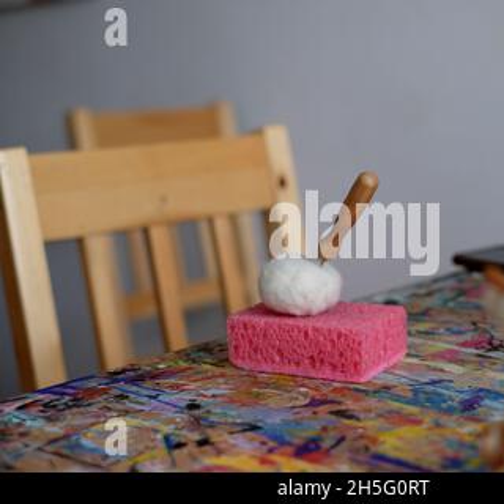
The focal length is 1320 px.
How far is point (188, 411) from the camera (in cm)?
96.9
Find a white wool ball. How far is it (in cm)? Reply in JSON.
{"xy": [300, 285], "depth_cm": 102.7}
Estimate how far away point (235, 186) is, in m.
1.520
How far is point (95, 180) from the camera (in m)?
1.374
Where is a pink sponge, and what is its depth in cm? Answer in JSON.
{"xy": [320, 340], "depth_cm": 102.6}
